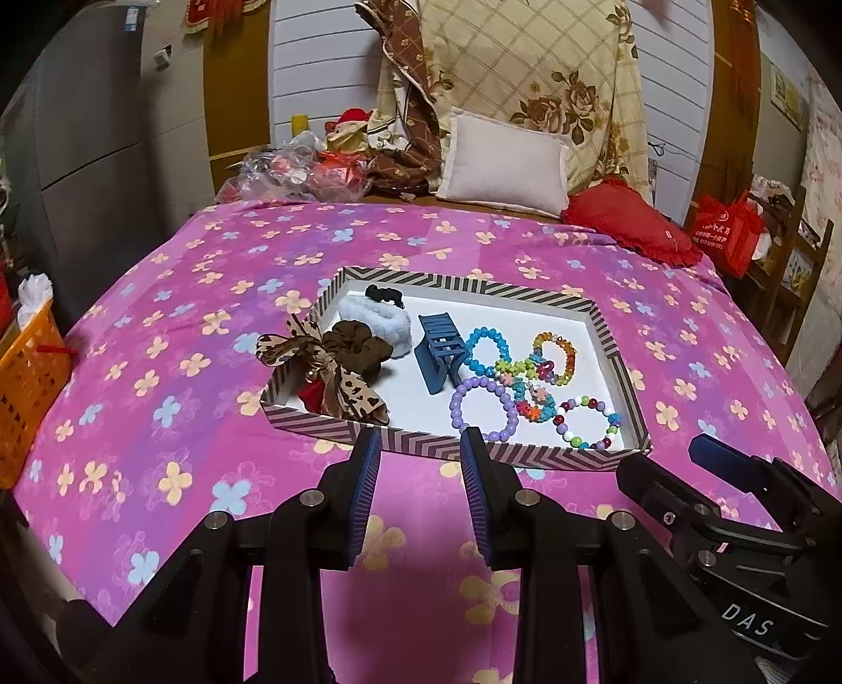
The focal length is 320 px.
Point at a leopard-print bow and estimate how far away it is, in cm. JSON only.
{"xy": [349, 400], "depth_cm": 23.3}
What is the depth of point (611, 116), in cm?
70.3
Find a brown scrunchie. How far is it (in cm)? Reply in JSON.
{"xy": [361, 352], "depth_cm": 27.1}
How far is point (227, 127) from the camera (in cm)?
91.8
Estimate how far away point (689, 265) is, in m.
0.60
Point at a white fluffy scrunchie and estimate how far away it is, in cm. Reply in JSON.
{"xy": [390, 324], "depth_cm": 29.7}
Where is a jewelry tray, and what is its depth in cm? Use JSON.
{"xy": [463, 300], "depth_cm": 40.6}
